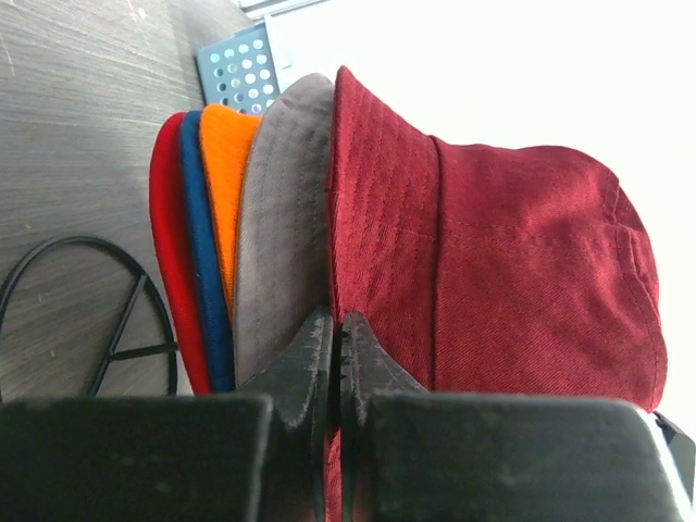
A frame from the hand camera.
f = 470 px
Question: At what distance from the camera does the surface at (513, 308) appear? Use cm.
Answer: It's about 17.9 cm away.

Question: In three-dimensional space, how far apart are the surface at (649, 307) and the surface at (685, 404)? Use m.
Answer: They're about 0.806 m apart.

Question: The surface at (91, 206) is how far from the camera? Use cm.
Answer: About 27.3 cm.

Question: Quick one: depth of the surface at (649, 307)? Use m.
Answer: Maybe 0.191 m.

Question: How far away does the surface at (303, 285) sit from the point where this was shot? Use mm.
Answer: About 155 mm from the camera.

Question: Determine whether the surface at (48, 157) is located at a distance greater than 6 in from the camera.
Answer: Yes

